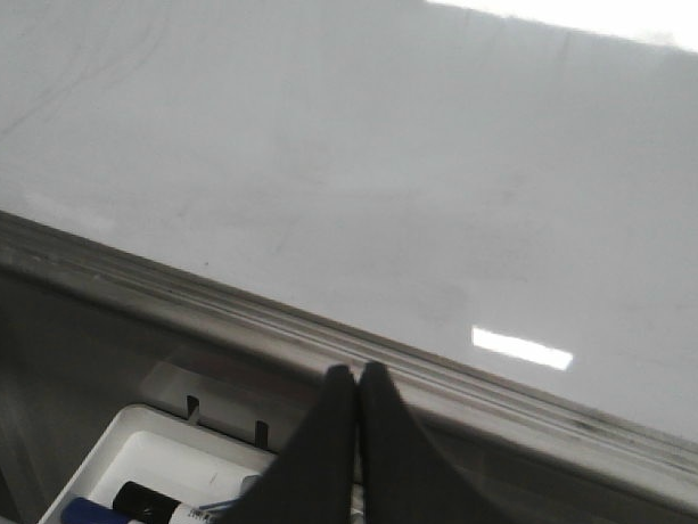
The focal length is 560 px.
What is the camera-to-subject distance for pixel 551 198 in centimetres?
17.5

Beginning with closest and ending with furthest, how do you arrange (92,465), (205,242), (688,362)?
(688,362) < (205,242) < (92,465)

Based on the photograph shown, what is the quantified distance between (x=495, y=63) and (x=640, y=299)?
87 millimetres

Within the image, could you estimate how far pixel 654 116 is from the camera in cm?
17.1

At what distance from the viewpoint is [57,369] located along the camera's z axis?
0.327 m

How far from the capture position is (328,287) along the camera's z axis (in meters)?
0.185

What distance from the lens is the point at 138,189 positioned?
0.198 metres

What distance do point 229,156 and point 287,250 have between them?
39mm

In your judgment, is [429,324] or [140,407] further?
[140,407]

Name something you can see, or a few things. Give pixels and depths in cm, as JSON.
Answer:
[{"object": "white tray", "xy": [150, 441], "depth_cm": 31.5}]

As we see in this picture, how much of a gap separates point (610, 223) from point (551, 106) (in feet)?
0.135

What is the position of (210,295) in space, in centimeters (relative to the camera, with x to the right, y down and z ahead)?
(-4.7, 1.1, 19.0)

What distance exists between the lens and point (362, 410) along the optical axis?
92 millimetres

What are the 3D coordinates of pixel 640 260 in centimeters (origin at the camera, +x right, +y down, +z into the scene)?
(8.9, -0.1, 16.9)

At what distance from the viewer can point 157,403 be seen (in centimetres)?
31.9

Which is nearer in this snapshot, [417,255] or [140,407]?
[417,255]

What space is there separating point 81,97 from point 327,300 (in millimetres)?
116

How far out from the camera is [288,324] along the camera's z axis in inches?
7.28
